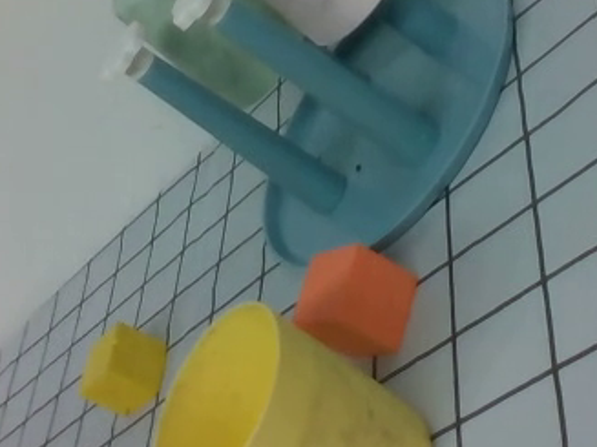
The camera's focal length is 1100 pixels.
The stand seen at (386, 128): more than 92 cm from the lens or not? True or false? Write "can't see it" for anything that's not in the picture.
False.
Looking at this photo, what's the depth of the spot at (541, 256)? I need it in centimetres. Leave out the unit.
37.9
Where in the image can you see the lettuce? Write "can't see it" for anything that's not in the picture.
can't see it
